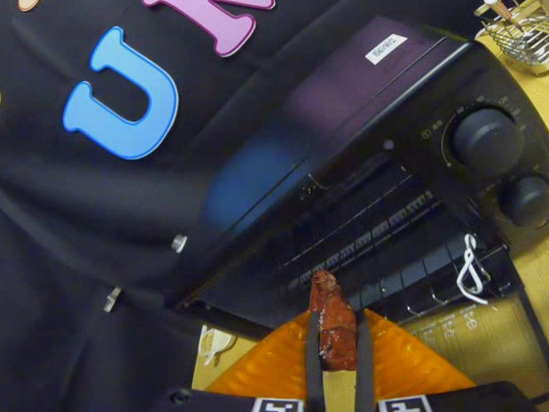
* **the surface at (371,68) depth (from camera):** 7.1 inches
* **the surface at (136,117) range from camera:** 27.6 inches
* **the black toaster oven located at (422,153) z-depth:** 5.9 inches
